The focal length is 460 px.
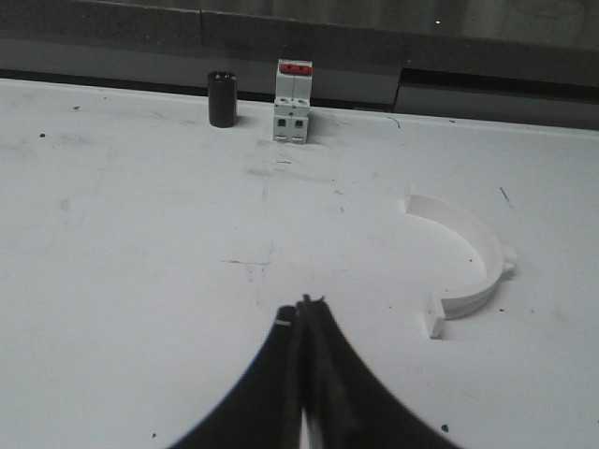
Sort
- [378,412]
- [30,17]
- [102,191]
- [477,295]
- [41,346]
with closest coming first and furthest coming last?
1. [378,412]
2. [41,346]
3. [477,295]
4. [102,191]
5. [30,17]

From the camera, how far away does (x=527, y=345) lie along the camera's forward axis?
0.298 meters

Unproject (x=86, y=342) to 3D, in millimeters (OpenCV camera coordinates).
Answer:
(-123, 76, 272)

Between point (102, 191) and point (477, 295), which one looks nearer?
point (477, 295)

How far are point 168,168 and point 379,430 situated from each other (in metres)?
0.390

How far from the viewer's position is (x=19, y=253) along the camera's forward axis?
325mm

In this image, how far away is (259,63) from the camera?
0.532m

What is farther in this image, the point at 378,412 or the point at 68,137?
the point at 68,137

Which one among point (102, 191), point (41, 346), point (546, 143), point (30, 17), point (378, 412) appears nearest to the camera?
point (378, 412)

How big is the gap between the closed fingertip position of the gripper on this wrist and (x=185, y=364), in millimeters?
173

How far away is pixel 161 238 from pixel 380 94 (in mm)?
334

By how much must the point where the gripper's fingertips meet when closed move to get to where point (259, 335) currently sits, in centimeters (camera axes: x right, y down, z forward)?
(-2.6, 4.4, 17.0)

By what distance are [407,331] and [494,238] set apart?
0.365 feet

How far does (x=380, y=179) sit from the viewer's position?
1.455ft

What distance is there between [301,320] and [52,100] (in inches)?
20.02

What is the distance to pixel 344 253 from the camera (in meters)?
0.354

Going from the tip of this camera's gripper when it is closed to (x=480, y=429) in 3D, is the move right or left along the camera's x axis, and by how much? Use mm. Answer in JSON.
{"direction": "right", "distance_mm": 96}

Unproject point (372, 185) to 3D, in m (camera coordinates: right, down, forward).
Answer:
(0.071, -0.026, 0.434)

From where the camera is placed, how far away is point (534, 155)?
19.90 inches

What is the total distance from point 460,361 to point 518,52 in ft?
1.209

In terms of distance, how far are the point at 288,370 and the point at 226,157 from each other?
383 millimetres

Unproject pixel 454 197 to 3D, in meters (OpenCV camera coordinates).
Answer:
(0.146, -0.015, 0.429)

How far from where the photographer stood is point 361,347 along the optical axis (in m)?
0.286

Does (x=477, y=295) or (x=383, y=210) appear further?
(x=383, y=210)

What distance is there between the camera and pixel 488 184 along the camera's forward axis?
451 mm

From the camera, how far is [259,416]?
0.069 m

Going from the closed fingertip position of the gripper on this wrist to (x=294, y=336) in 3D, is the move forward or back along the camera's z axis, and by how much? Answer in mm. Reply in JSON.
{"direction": "back", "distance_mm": 22}
